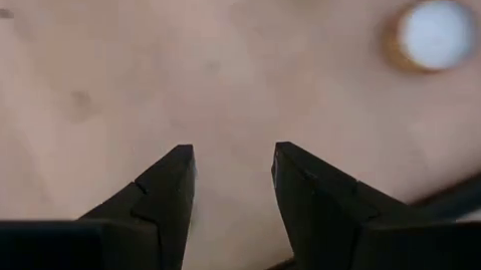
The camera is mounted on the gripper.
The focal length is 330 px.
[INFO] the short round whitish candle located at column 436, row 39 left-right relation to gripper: right
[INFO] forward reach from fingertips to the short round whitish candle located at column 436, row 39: 6.1 in
